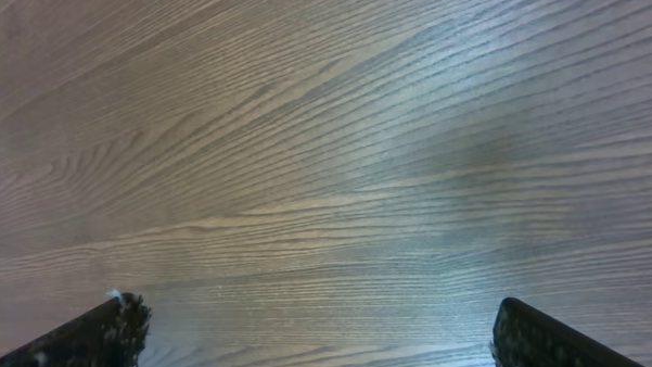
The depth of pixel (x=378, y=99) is 31.3 cm.
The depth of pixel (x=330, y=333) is 37.8 cm.
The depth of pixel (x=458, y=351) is 33.0 cm.
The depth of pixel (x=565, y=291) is 28.7 cm.
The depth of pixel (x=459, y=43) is 28.2 cm.
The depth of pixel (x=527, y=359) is 8.1 cm.
